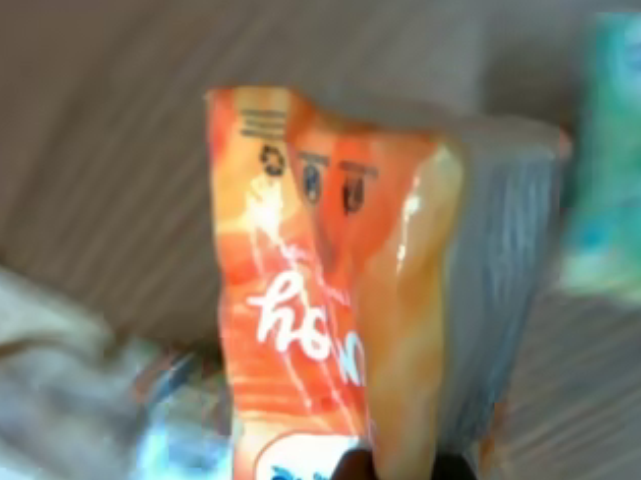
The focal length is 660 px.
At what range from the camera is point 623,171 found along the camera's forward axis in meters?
0.151

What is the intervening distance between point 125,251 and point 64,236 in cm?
3.1

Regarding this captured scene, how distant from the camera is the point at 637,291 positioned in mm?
157

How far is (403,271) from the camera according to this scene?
0.232 feet

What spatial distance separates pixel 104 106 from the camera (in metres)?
0.260

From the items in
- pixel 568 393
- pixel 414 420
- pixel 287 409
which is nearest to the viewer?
pixel 414 420

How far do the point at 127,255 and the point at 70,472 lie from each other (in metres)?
0.100

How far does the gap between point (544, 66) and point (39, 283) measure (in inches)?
9.22

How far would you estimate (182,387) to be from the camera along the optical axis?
25.5 centimetres

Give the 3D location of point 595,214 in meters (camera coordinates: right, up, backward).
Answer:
(0.068, 0.006, -0.157)

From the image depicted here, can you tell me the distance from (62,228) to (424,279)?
24.9 centimetres

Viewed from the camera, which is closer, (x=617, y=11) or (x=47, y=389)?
(x=617, y=11)

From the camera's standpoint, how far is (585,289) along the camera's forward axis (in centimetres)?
16.5

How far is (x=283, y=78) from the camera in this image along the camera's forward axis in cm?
22.2

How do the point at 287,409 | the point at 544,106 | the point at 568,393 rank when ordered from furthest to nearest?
1. the point at 568,393
2. the point at 544,106
3. the point at 287,409

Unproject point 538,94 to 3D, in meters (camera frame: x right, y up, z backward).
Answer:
(0.063, 0.042, -0.184)

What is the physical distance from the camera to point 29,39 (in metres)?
0.267

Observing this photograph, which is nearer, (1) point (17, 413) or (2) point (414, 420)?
(2) point (414, 420)

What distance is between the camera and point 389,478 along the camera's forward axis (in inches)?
3.01

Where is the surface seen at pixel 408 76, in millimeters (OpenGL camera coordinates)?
(27, 50, -201)

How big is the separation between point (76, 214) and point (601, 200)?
0.692 ft

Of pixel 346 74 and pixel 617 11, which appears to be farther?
pixel 346 74
